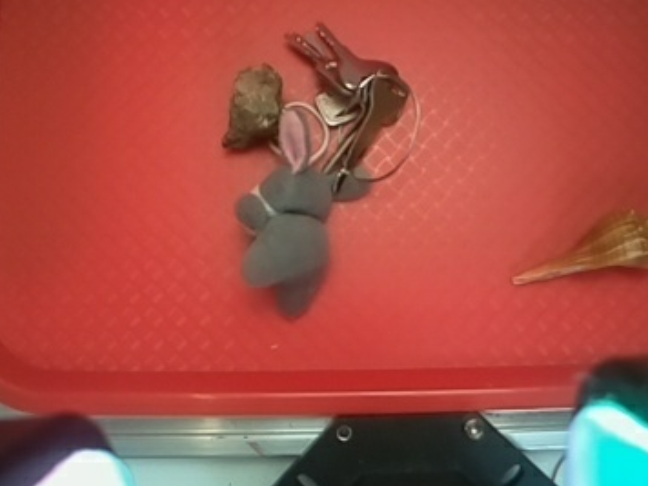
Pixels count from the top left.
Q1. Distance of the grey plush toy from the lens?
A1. about 26.2 centimetres

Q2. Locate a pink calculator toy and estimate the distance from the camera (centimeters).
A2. There isn't a pink calculator toy in this view.

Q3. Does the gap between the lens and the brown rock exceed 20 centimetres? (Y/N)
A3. Y

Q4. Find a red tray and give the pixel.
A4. (79,157)

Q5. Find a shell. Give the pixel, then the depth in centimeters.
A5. (616,246), 27.0 centimetres

